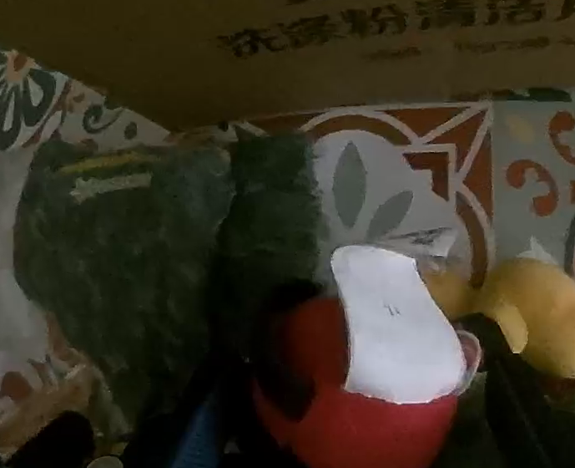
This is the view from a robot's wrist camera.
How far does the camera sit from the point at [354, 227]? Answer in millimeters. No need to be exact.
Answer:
162
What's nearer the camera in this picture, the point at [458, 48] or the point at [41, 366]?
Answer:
point at [458, 48]
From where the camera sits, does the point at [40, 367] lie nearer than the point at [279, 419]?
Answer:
Nope
